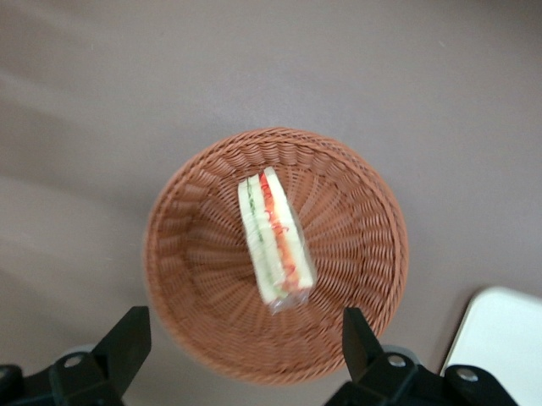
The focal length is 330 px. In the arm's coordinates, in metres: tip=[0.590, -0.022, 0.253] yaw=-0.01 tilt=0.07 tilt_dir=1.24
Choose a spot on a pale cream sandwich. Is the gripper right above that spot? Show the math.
Pale cream sandwich: pixel (273, 238)
Spot straight below the gripper: (256, 247)
Offset right in the image: about 0.016 m
Offset up in the image: about 0.009 m
Image right, in the arm's axes = (cos(yaw), sin(yaw)) = (cos(-0.01), sin(-0.01)) = (1.000, -0.010)
Image up, in the arm's axes = (-sin(yaw), cos(yaw)) = (0.010, 1.000)
Move = offset right * image right + offset up * image up = 0.016 * (1.000, -0.010) + 0.009 * (0.010, 1.000) = (0.016, 0.009) m
Goal = tip + move = (0.590, -0.022) + (0.016, 0.009) = (0.606, -0.013) m
Length of the move = sqrt(0.016^2 + 0.009^2) = 0.018 m
Lined up (within 0.02 m)? 0.018 < 0.02, so yes
